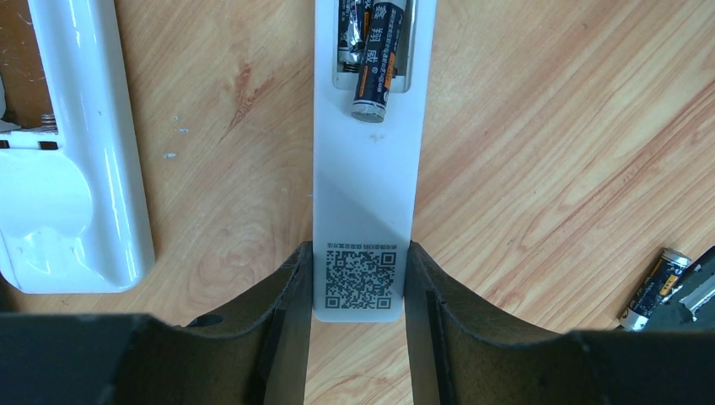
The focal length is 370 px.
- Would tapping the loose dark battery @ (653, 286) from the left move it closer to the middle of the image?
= no
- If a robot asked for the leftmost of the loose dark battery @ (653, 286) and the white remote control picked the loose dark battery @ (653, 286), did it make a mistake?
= yes
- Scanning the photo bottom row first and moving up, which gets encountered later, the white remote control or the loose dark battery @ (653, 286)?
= the white remote control
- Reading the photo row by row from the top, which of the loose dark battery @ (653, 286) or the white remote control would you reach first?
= the white remote control
